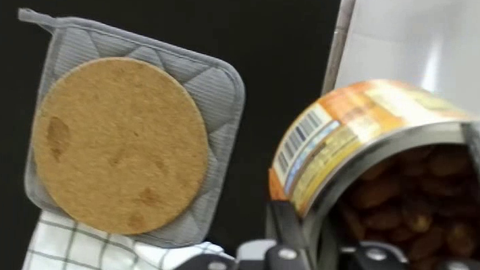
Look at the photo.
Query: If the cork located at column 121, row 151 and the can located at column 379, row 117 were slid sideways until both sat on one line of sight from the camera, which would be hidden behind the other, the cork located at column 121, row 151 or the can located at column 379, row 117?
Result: the cork
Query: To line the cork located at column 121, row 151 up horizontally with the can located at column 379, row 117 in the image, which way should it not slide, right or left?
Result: left
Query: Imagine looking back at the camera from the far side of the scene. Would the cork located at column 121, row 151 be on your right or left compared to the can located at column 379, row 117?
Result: right
